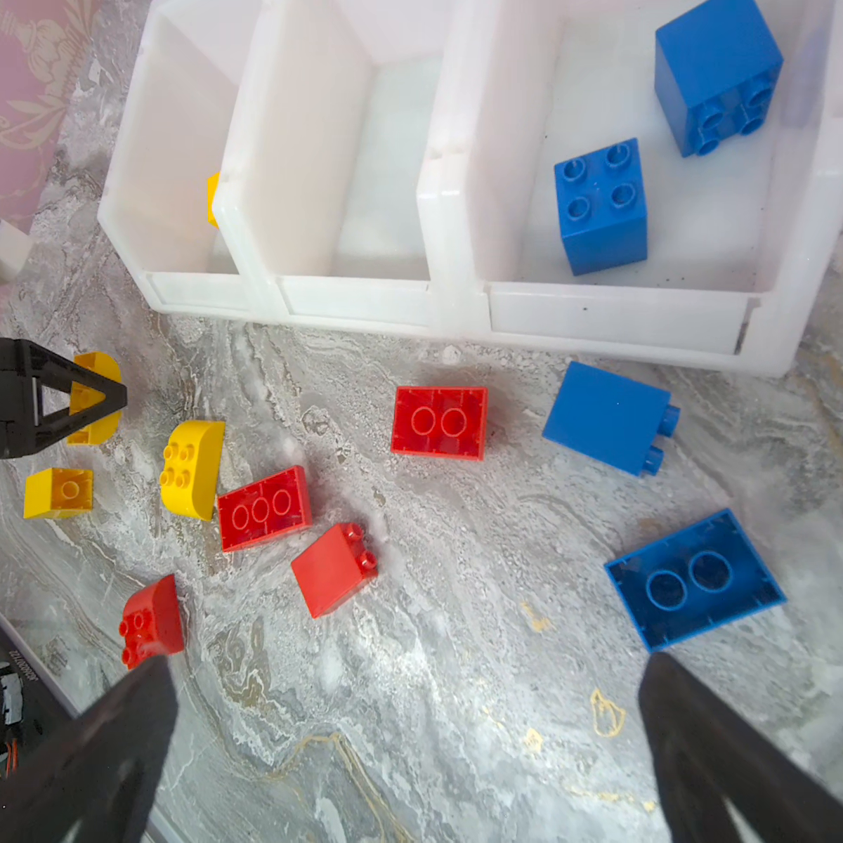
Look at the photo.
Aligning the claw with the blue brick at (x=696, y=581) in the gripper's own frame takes 10.7 centimetres right and 4.0 centimetres down.
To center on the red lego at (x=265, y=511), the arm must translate left.
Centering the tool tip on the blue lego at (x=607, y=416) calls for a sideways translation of 8.1 centimetres right.
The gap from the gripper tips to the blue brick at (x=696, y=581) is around 13.1 centimetres.
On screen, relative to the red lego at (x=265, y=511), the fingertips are lower.
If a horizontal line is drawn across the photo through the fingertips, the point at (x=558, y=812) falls below it.
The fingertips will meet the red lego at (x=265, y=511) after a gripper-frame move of 7.8 centimetres left, 8.8 centimetres down and 16.4 centimetres forward.
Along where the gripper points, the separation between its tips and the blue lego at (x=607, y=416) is 10.0 centimetres.
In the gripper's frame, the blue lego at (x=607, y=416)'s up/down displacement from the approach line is 0.3 centimetres up.
